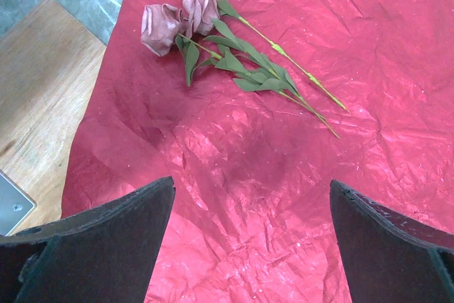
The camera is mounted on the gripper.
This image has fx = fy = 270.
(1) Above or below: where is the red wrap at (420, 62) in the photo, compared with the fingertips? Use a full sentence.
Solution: The red wrap at (420, 62) appears above the fingertips in the photo.
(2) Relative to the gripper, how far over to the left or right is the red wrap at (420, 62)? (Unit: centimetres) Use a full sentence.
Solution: For the fingers to line up with the red wrap at (420, 62), the hand should shift 19.0 cm to the right.
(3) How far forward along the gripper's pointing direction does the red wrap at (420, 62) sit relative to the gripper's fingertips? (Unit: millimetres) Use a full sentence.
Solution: Measured along the approach axis, the fingertips are short of the red wrap at (420, 62) by 201 mm.
